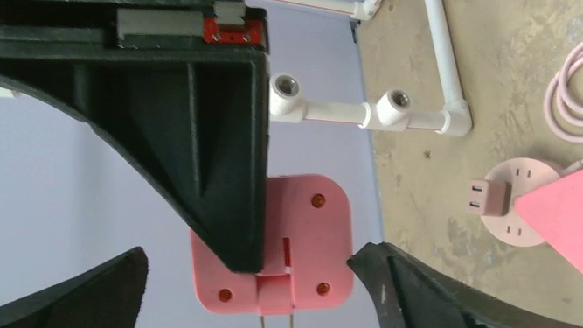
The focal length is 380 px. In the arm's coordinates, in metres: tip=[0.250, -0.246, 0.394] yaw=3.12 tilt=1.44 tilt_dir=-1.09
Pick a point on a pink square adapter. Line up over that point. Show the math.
Pink square adapter: pixel (305, 238)
Going straight down, the gripper lands at: (263, 251)
Error right in the image ≈ 0.006 m
Error up in the image ≈ 0.004 m
Image right, in the arm's axes = (cos(yaw), sin(yaw)) = (cos(3.12), sin(3.12)) = (-1.000, 0.022)
Image up, in the arm's axes = (-sin(yaw), cos(yaw)) = (-0.022, -1.000)
Move = error right · image right + error up · image up = 0.006 · (-1.000, 0.022) + 0.004 · (-0.022, -1.000) = (-0.006, -0.004) m
New position = tip + move = (0.250, -0.246) + (-0.006, -0.004) = (0.244, -0.250) m
Distance to move = √((-0.006)² + (-0.004)²) = 0.007 m
Already lined up (within 0.02 m)? 0.007 < 0.02, so yes
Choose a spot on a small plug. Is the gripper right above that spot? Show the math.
Small plug: pixel (486, 197)
Going straight down, the gripper lands at: (263, 251)
Error right in the image ≈ -0.179 m, ignoring height (the point only appears right of the landing spot because of the viewpoint)
Error up in the image ≈ 0.071 m
Image right, in the arm's axes = (cos(yaw), sin(yaw)) = (cos(3.12), sin(3.12)) = (-1.000, 0.022)
Image up, in the arm's axes = (-sin(yaw), cos(yaw)) = (-0.022, -1.000)
Move = error right · image right + error up · image up = -0.179 · (-1.000, 0.022) + 0.071 · (-0.022, -1.000) = (0.177, -0.075) m
New position = tip + move = (0.250, -0.246) + (0.177, -0.075) = (0.427, -0.321) m
Distance to move = √(0.177² + (-0.075)²) = 0.192 m
Lined up (within 0.02 m)? 0.192 ≥ 0.02, so no
